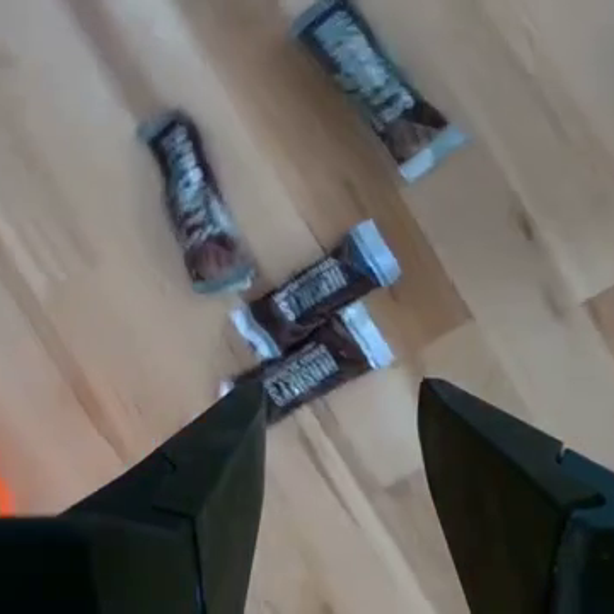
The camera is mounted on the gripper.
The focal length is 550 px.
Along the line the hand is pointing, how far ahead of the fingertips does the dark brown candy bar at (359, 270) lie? 13.7 centimeters
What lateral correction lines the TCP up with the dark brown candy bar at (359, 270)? Right by 1.6 centimeters
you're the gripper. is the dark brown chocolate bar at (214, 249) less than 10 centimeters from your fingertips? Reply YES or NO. NO
